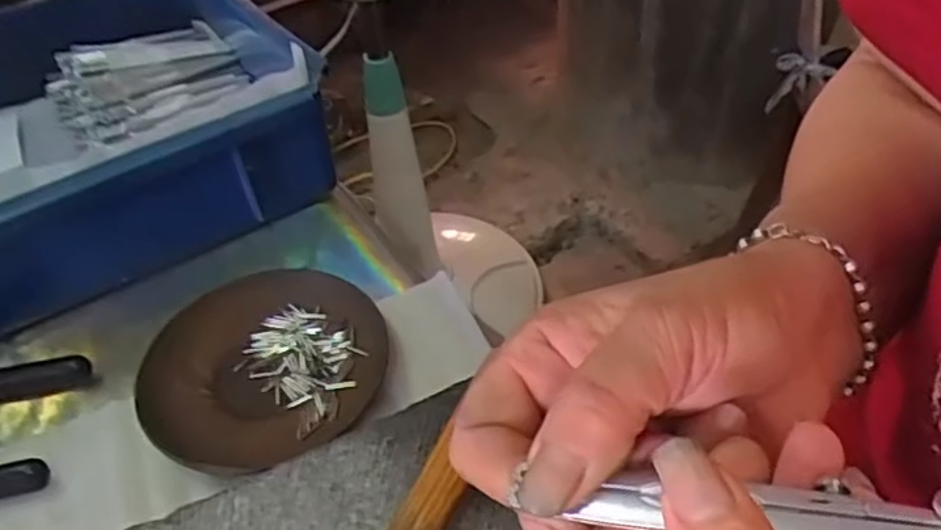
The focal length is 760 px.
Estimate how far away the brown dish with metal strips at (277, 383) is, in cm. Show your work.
Opposite edges: (138, 369), (387, 368)
Physical size ≈ 12.2 cm
Size in pixels = sqrt((387 - 138)^2 + (369 - 368)^2) = 249 px
Depth = focal length * physical size / size in pixels = 760 * 12.2 / 249 = 37.2 cm
